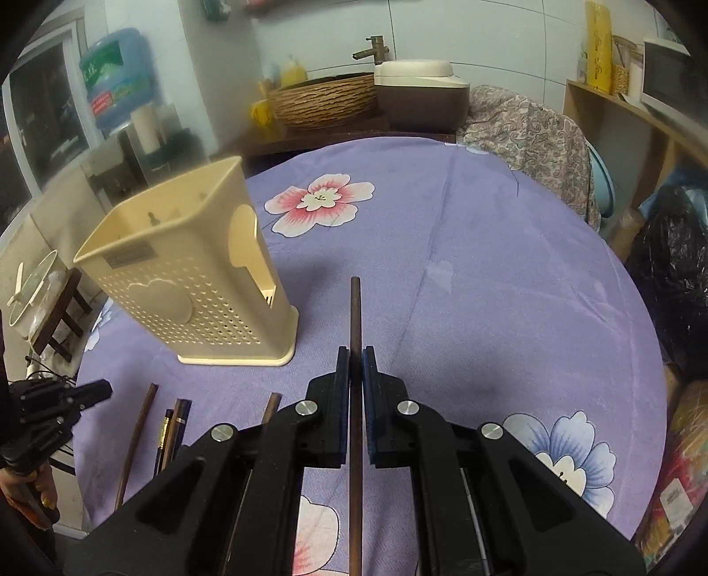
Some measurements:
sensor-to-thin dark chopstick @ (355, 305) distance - 14.5 cm
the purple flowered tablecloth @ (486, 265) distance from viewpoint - 25.7 cm
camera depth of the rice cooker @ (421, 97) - 48.9 cm
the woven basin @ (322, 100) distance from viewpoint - 60.5 cm
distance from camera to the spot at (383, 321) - 23.5 cm
